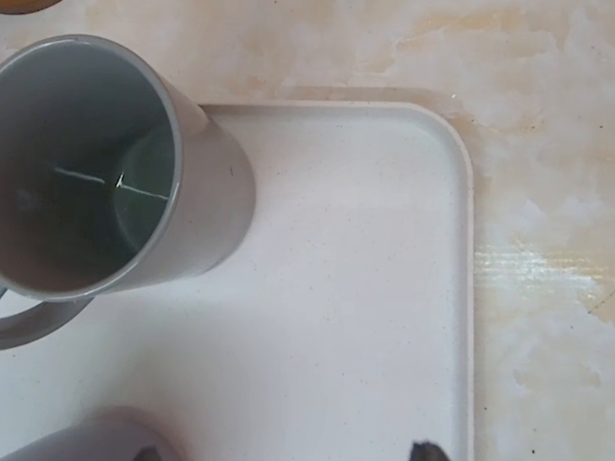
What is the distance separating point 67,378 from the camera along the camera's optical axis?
11.55 inches

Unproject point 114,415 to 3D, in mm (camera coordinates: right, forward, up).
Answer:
(-96, 290, -83)

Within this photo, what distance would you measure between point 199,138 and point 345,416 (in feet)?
0.475

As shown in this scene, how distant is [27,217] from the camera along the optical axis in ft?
0.692

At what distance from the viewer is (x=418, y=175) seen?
275 mm

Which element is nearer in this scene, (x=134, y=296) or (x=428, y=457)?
(x=428, y=457)

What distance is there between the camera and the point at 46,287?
0.586 ft

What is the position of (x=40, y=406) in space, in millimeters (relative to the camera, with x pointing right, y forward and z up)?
(-135, 294, -81)

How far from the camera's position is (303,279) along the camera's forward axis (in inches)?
11.04

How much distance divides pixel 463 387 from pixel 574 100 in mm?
136

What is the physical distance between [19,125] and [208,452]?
167mm

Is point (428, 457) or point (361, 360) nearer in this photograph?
point (428, 457)

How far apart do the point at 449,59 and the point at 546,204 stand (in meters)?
0.079

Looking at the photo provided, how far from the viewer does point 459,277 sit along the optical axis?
0.270m

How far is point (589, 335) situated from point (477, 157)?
88 mm

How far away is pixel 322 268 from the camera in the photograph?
280mm

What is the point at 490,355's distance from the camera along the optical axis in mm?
271

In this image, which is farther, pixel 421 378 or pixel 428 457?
pixel 421 378

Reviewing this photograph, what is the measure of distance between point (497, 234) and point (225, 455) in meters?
0.160

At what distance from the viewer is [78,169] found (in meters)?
0.253

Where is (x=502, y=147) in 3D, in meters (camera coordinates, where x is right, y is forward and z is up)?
(0.092, 0.274, 0.039)
